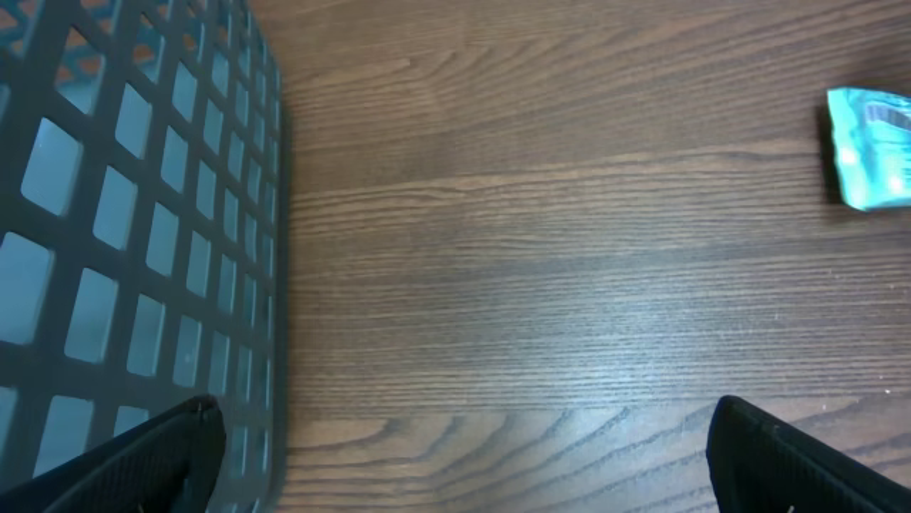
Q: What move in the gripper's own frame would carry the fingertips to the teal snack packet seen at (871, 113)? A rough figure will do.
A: Right by 25 cm / up by 3 cm / forward by 21 cm
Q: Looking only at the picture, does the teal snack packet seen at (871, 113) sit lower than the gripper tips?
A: No
